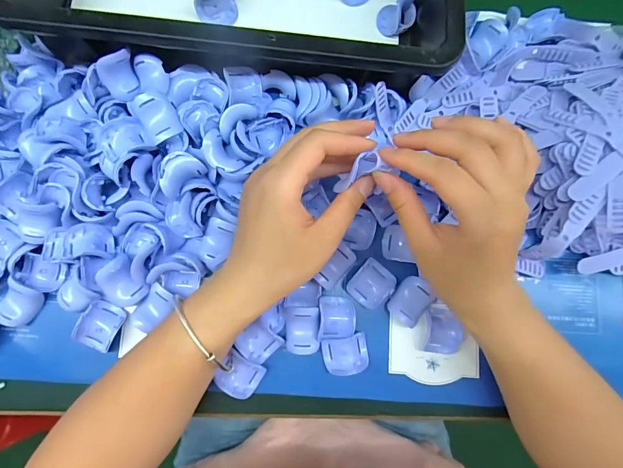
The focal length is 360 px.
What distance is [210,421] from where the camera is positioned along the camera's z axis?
0.418 m

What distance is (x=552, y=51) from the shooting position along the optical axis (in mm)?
347

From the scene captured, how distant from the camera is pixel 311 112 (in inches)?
12.47

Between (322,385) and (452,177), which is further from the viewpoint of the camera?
(322,385)

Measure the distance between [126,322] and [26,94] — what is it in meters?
0.211

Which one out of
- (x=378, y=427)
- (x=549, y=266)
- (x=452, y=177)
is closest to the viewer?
(x=452, y=177)

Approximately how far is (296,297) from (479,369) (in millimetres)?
171

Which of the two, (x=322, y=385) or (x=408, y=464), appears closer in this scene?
(x=322, y=385)

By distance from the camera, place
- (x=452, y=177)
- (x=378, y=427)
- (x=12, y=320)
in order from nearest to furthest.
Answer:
(x=452, y=177) < (x=12, y=320) < (x=378, y=427)

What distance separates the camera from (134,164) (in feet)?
0.943

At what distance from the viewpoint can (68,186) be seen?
284 mm

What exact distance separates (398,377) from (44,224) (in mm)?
324

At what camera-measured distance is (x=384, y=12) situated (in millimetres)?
349

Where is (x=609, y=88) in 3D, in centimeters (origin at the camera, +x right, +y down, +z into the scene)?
(24.9, -12.2, 31.2)

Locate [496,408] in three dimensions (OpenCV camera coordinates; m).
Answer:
(0.153, 0.145, 0.310)

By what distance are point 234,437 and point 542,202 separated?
39.2cm

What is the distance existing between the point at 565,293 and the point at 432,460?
0.213 m

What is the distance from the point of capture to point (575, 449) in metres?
0.259

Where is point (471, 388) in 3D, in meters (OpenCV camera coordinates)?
(0.137, 0.132, 0.319)

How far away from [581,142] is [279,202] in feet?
0.803

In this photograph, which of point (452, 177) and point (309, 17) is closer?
point (452, 177)

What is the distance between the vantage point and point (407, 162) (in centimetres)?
21.9

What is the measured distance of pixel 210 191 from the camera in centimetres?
30.2
